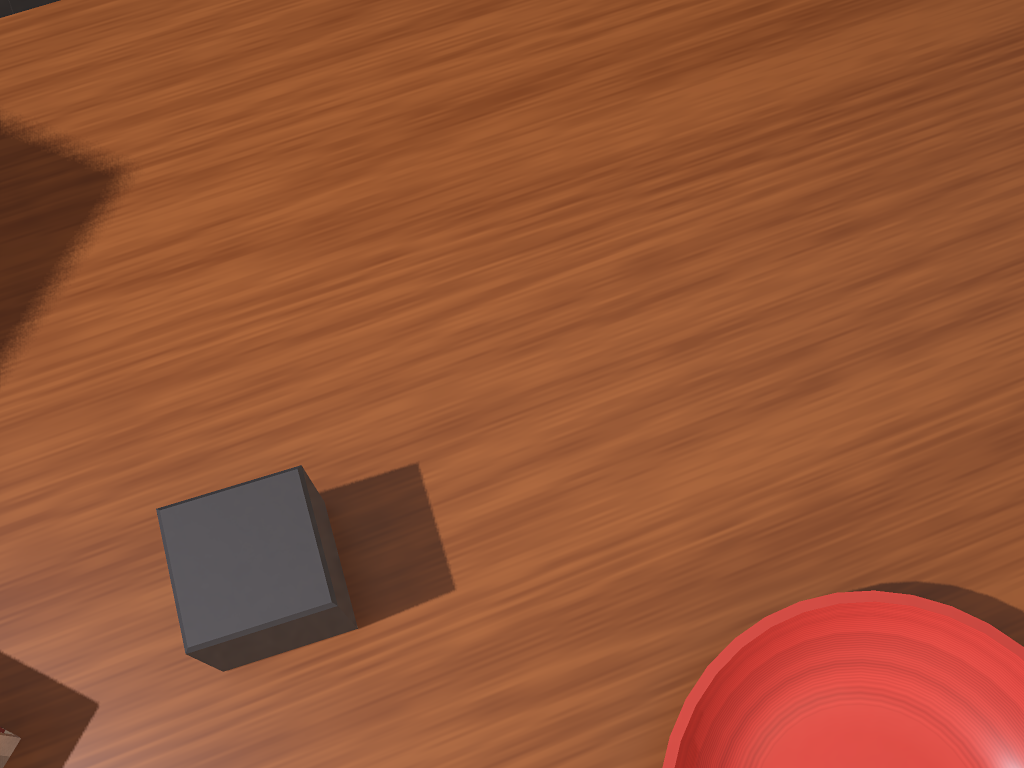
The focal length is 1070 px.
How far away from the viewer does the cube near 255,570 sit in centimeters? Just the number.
28

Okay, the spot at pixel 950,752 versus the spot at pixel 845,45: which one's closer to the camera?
spot at pixel 950,752

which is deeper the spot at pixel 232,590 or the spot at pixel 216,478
spot at pixel 216,478

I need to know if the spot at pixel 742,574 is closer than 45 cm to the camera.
Yes.

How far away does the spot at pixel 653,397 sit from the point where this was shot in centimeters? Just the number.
34

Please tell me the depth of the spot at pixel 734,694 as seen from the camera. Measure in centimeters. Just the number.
29

